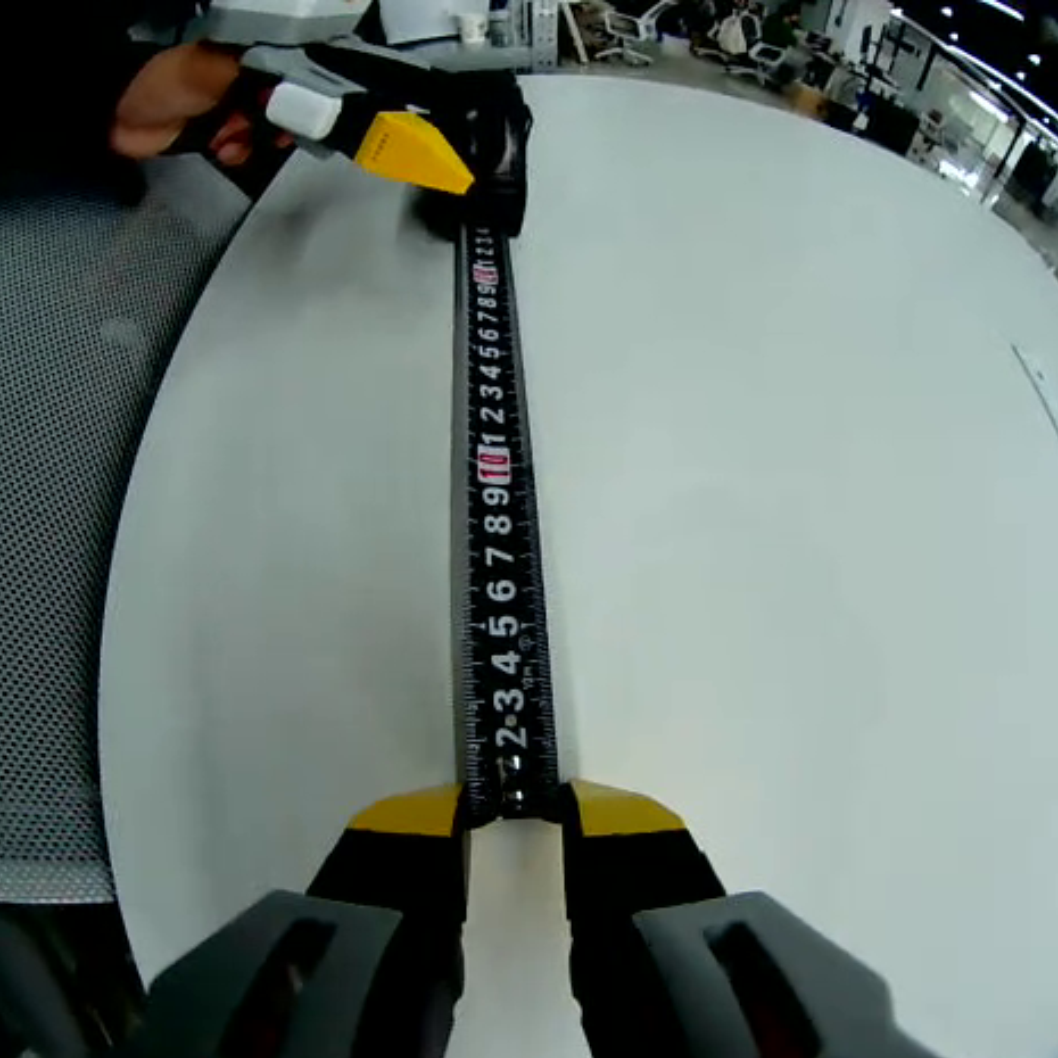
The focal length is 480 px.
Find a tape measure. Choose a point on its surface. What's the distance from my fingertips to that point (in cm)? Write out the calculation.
Where the fingertips would meet: pixel (518, 779), depth ≈ 12.5 cm
Tape measure: pixel (501, 649), depth ≈ 12.1 cm
Ahead = object depth - fingertip depth = 12.1 - 12.5 = -0.4 cm
Right of the fingertips ≈ -0.5 cm
Down from the fingertips ≈ -3.9 cm
Straight-line distance = sqrt(ahead^2 + right^2 + down^2) = sqrt((-0.4)^2 + (-0.5)^2 + (-3.9)^2) = 4.0 cm
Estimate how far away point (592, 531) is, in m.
0.15
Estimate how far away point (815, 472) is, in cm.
15.3
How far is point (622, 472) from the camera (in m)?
0.15
